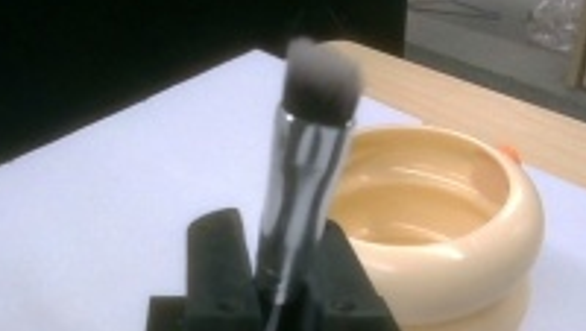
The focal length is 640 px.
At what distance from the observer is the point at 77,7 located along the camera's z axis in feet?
3.38

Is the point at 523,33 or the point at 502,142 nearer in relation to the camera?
the point at 502,142

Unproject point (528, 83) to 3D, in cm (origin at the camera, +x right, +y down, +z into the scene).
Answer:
(65.4, -22.6, 193.7)

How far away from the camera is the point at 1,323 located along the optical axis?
1.111ft

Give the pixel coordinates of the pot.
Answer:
(449,229)

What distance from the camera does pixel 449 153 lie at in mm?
293

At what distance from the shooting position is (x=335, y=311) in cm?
7.8

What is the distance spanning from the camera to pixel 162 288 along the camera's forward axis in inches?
13.99

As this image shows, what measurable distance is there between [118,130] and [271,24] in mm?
889

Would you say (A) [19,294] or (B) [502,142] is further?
(B) [502,142]

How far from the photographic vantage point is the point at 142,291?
1.165 feet

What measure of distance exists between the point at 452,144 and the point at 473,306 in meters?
0.08

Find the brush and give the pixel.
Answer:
[303, 177]

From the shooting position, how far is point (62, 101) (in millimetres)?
1060

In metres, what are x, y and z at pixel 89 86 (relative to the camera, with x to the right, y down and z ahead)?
(-0.357, -0.139, 1.089)

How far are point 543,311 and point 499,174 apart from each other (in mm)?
98

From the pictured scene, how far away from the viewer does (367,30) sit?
59.19 inches

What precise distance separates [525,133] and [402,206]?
0.23m

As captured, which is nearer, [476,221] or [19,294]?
[476,221]
